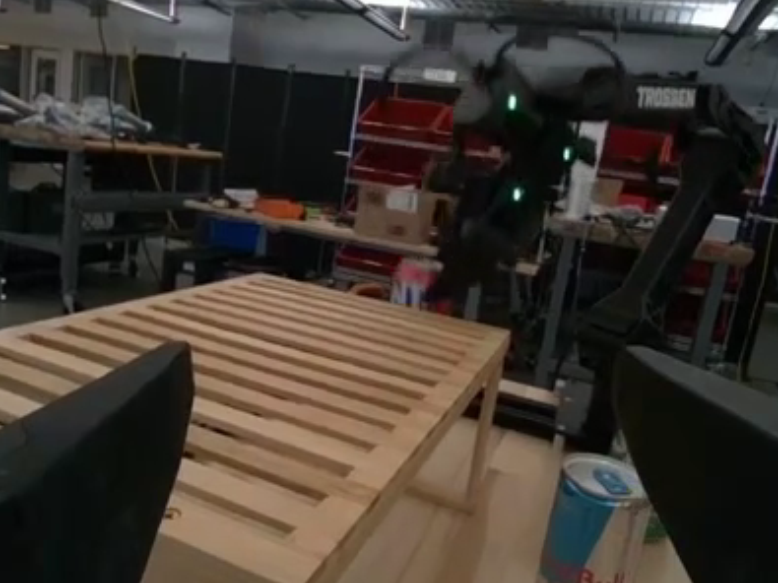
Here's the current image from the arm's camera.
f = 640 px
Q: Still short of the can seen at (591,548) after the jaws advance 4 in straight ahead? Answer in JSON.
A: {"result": true}
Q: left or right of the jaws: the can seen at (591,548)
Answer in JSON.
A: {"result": "right"}
